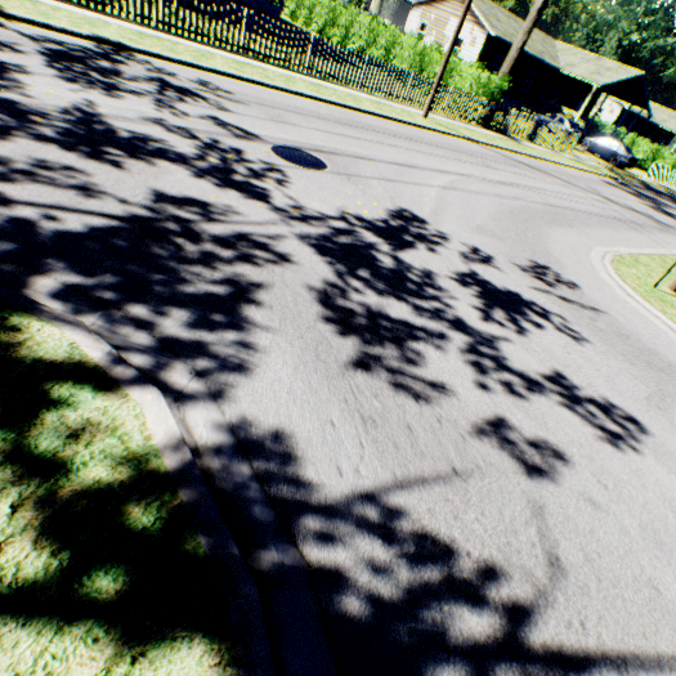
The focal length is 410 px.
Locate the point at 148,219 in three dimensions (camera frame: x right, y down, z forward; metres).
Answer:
(-2.12, -1.33, 4.91)

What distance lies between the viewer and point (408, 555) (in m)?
2.66

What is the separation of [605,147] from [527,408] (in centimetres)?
3769

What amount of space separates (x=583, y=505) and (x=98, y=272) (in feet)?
15.9

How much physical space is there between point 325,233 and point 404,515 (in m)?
4.26

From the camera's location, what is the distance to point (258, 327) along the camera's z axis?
157 inches

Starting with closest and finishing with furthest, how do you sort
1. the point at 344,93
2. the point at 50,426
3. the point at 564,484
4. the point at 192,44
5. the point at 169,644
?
1. the point at 169,644
2. the point at 50,426
3. the point at 564,484
4. the point at 192,44
5. the point at 344,93

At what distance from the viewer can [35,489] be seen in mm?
2297

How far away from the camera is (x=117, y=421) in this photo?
2.74 metres

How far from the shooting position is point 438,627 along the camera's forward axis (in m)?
2.35

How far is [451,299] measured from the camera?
5.68 m

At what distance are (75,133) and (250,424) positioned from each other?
5.40 meters

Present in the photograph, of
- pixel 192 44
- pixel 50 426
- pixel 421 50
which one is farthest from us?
pixel 421 50

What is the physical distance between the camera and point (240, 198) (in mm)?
6071

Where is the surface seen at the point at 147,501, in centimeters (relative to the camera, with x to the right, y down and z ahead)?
(-108, 94, 240)

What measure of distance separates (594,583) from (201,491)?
114 inches

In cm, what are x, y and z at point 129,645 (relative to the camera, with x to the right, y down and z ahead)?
(-94, 140, 188)

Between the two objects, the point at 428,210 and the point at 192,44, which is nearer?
the point at 428,210

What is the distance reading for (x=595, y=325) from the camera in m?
6.59

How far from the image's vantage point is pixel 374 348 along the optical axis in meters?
4.29

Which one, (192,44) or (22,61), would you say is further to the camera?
(192,44)

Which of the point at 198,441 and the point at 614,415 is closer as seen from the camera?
the point at 198,441

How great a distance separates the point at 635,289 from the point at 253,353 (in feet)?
28.7
